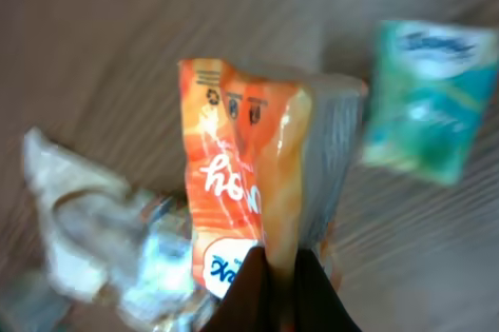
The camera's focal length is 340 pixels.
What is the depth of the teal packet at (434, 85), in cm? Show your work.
Real span ~ 7.2 cm
Opposite edges: (422, 178), (443, 24)
Span in the image = sqrt((443 - 422)**2 + (178 - 24)**2) = 155 px
Depth = focal length * real span / span in the image = 340 * 7.2 / 155 = 15.8 cm
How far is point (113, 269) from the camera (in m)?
0.285
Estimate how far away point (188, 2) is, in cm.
21.2
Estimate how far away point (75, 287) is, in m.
0.313
